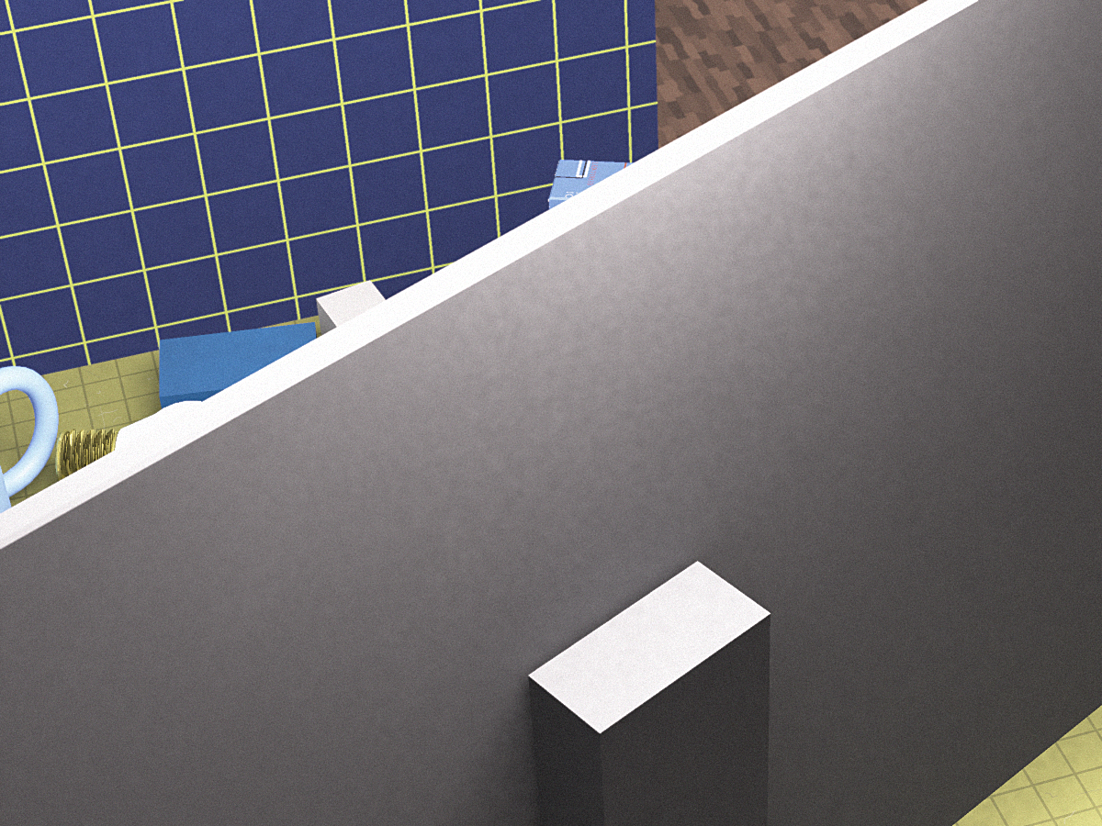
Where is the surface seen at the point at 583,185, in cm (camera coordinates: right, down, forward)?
(1.4, -10.0, 103.8)

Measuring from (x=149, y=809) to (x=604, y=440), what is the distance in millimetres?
130

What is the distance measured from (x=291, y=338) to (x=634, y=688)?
1.749 feet

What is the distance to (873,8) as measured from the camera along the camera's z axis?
2565 mm

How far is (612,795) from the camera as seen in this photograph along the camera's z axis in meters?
0.555

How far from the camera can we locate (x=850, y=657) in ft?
2.163

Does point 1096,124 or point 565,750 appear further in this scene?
point 1096,124

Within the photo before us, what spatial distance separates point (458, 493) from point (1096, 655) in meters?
0.340

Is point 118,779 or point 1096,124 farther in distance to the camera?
point 1096,124

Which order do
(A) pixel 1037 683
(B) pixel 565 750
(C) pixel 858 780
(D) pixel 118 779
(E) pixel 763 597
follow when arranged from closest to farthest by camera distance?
1. (D) pixel 118 779
2. (B) pixel 565 750
3. (E) pixel 763 597
4. (C) pixel 858 780
5. (A) pixel 1037 683

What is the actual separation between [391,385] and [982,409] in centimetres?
22.6

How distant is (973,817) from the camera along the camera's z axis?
2.853ft

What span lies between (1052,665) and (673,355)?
0.274 metres

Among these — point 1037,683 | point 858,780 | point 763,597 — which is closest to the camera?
point 763,597

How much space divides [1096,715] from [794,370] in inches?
15.24

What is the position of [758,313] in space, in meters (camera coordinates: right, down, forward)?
(0.048, -0.023, 0.548)

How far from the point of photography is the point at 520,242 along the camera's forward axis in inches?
19.03

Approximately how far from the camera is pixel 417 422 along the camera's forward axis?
0.484 metres

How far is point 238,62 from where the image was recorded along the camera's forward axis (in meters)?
1.422

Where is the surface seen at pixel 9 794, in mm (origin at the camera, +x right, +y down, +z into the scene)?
(-104, 73, 455)

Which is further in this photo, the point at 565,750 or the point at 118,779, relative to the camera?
the point at 565,750

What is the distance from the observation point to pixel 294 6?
1.410 meters

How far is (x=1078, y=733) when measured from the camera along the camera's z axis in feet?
2.945
